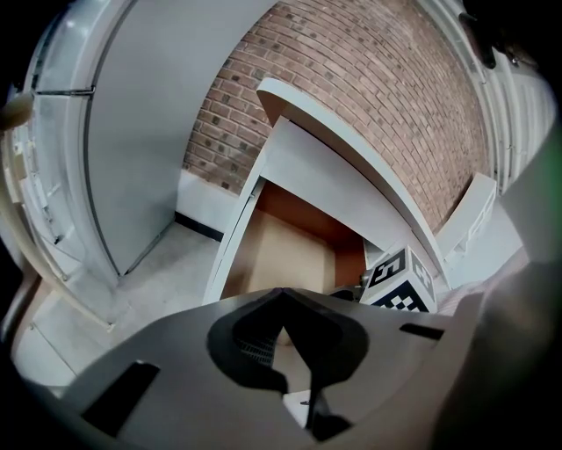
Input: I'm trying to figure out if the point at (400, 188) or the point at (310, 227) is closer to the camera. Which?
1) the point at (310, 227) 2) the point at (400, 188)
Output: 2)
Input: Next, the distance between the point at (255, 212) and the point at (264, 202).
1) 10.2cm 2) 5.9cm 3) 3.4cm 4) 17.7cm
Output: 3)
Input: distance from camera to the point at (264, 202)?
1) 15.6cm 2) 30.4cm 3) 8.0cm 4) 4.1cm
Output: 2)
